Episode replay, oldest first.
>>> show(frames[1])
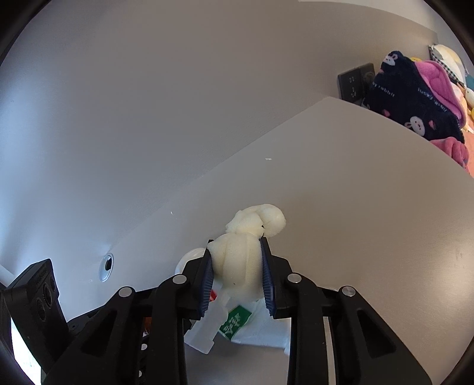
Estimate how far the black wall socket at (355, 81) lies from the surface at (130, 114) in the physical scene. about 467 mm
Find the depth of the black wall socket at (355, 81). about 295 mm
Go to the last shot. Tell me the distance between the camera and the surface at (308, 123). about 273 mm
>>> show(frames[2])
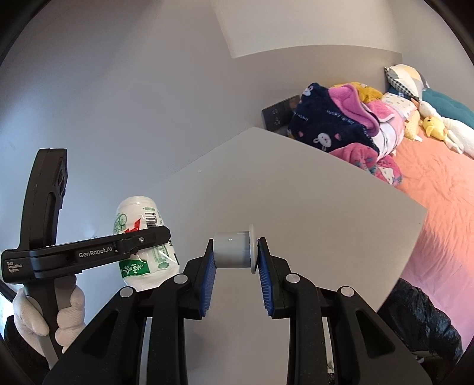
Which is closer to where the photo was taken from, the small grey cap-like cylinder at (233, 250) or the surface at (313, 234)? the small grey cap-like cylinder at (233, 250)
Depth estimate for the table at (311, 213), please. about 255 mm
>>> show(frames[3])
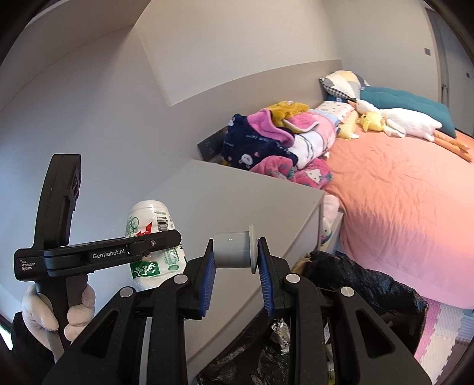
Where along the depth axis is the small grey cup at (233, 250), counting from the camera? about 106 mm
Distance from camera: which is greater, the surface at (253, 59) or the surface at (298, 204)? the surface at (253, 59)
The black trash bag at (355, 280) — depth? about 287 mm
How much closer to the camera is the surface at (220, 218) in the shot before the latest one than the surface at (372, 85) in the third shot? 1303 mm
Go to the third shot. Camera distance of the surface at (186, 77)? about 532 mm
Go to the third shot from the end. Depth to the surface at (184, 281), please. about 74 mm
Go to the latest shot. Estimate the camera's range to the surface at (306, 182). about 630 mm
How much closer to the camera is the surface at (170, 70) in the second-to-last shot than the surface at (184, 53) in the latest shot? 166 mm
